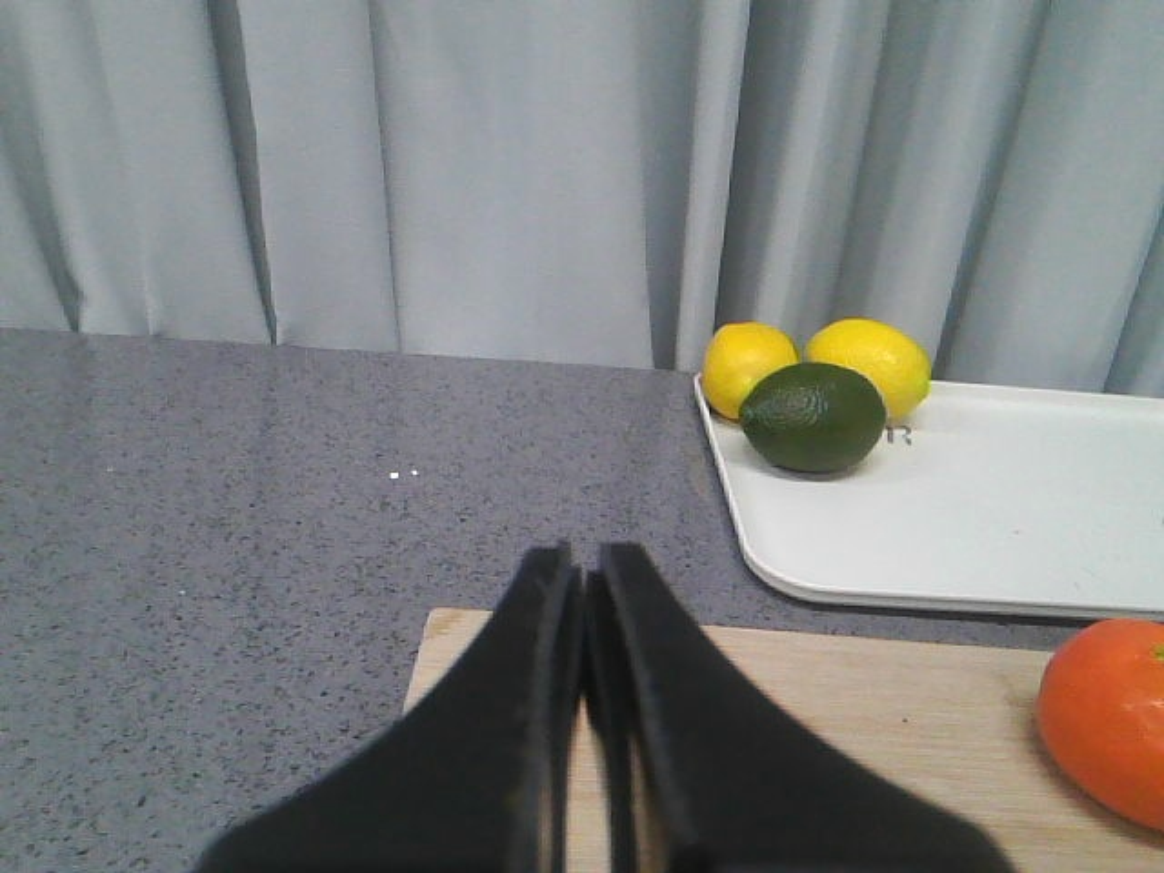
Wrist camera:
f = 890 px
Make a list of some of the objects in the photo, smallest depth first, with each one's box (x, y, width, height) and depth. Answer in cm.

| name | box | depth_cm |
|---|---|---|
| orange-red tomato | [1037, 618, 127, 211] | 29.8 |
| wooden cutting board | [406, 609, 758, 264] | 33.7 |
| white tray | [695, 376, 469, 242] | 52.8 |
| yellow lemon | [700, 322, 98, 98] | 57.4 |
| yellow lemon | [806, 318, 125, 102] | 57.5 |

